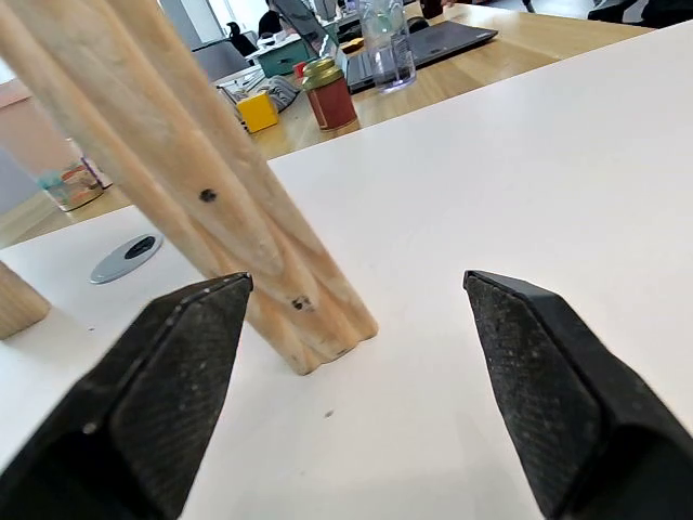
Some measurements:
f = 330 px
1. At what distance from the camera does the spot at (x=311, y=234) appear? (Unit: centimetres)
11.7 centimetres
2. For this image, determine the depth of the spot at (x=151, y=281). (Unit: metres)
0.235 metres
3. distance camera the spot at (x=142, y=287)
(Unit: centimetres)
23.2 centimetres
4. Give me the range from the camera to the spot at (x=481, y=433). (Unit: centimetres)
9.5 centimetres
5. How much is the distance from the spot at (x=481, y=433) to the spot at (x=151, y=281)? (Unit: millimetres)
233 millimetres
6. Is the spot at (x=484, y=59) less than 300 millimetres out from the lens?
No
